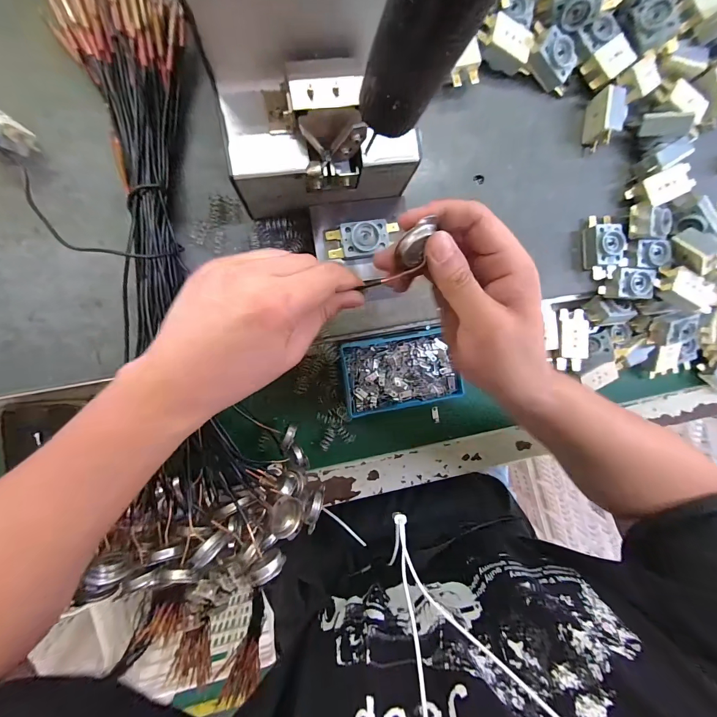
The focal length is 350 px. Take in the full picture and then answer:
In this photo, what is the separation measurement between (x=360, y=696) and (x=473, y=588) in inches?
4.51

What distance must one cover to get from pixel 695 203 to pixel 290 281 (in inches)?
15.02

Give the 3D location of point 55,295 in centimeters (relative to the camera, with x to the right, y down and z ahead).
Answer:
(-24.4, -5.1, 28.1)

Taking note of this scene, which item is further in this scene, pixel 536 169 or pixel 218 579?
pixel 218 579

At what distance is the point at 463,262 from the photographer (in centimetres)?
19.3

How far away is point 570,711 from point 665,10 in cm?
51.1

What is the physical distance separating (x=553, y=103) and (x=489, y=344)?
0.946 ft

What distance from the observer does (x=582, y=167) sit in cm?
33.4

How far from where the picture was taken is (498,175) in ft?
1.056

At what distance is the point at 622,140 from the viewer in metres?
0.334

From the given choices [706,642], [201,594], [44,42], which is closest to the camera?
[706,642]

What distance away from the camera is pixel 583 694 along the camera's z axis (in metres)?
0.186

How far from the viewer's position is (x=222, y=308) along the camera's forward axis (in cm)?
18.4

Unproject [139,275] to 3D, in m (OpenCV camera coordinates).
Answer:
(-0.168, -0.064, 0.269)

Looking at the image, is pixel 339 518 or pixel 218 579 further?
pixel 218 579

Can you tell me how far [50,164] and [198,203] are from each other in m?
0.113

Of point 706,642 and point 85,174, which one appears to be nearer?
point 706,642

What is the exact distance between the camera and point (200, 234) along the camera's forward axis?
0.956 feet

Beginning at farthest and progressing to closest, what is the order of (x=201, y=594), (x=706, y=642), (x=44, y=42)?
1. (x=201, y=594)
2. (x=44, y=42)
3. (x=706, y=642)

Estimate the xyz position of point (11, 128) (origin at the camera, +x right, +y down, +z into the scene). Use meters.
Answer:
(-0.243, -0.161, 0.244)

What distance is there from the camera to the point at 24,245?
0.908ft

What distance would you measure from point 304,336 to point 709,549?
1.063ft

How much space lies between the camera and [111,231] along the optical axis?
0.287 meters
